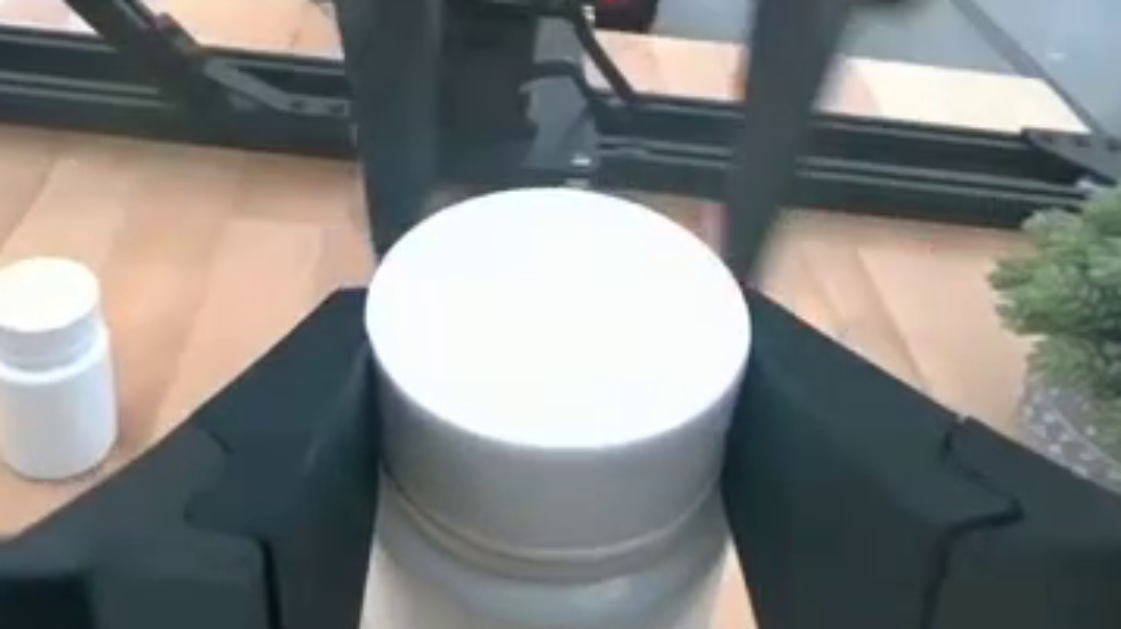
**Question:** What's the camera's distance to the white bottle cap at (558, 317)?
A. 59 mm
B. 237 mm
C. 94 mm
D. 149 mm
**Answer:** C

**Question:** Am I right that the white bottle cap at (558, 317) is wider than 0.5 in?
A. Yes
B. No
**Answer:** A

